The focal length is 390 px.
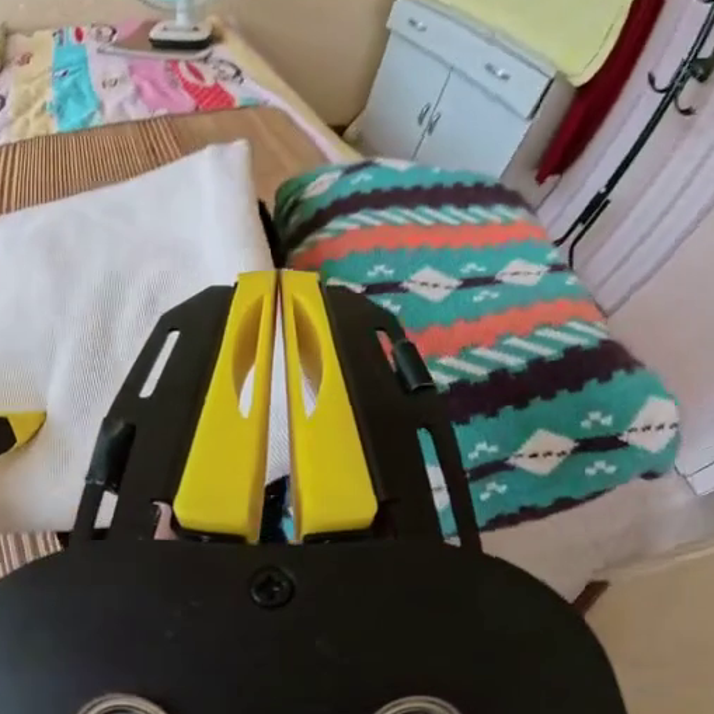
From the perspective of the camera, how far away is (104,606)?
0.04 meters

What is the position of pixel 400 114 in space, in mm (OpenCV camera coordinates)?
(265, -1187, 1738)

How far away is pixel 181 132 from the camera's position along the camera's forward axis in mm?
678

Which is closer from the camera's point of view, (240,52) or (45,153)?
(45,153)

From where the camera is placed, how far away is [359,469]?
0.240 ft

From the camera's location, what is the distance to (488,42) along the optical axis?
128.9cm

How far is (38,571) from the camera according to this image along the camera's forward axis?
0.136 feet

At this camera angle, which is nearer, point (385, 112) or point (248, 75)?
point (248, 75)

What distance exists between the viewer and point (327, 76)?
1564mm

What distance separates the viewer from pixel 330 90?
5.397ft

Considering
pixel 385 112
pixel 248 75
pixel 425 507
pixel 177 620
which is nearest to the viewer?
pixel 177 620

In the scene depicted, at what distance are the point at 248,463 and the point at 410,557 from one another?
3.2 centimetres

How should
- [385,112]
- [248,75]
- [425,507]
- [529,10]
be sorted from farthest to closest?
[385,112]
[529,10]
[248,75]
[425,507]

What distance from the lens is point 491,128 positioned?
1513 mm

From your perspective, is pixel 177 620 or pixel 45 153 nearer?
pixel 177 620

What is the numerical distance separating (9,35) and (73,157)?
0.85 metres

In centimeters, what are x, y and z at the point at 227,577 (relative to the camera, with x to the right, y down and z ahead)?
(-1.6, 3.1, 4.9)

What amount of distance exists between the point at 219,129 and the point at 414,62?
1.35 meters

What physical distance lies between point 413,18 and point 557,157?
0.94 m

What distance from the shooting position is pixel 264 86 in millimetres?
854

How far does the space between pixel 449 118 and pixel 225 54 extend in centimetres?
110.6

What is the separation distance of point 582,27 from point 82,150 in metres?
1.84

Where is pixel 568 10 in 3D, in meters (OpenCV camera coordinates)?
(0.968, -1.312, 1.100)
